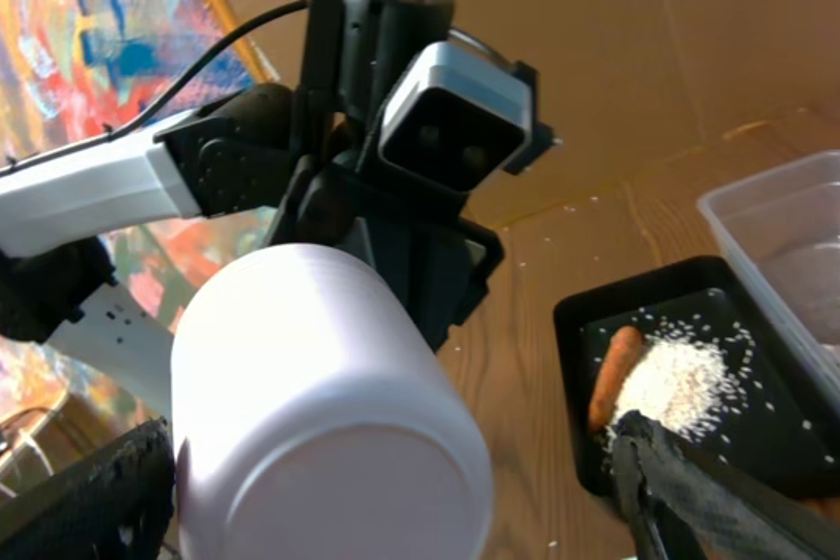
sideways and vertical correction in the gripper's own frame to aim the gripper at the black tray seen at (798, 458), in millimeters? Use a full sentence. Aligning the claw with the black tray seen at (798, 458) in the gripper's frame takes 315 millimeters right and 213 millimeters down.
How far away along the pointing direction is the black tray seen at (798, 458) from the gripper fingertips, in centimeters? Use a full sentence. The approach-axis offset between the TCP and the black tray seen at (798, 458) is 22.1 centimeters.
